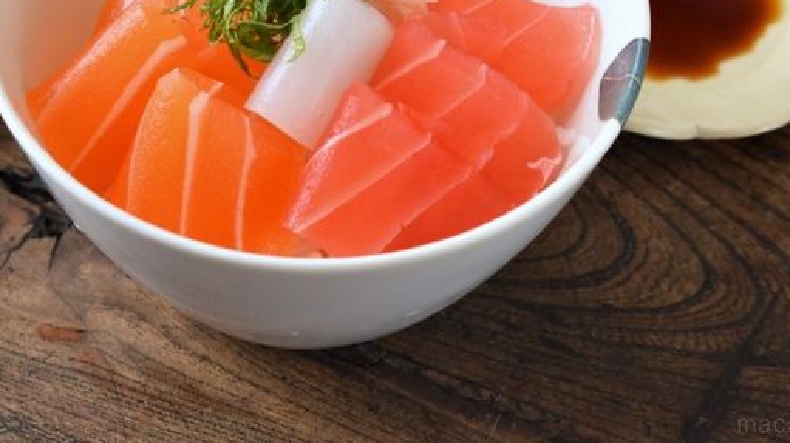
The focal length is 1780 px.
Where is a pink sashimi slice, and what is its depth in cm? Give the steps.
Pixel: (467, 130)
Edge pixels: (408, 19), (510, 207)
Span in the image = √((510 − 408)² + (207 − 19)²) = 214 px
Physical span ≈ 3.9 cm
Distance = focal length × physical span ÷ span in the image = 1780 × 3.9 ÷ 214 = 32.4 cm
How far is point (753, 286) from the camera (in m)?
0.361
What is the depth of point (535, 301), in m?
0.356
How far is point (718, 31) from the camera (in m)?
0.405
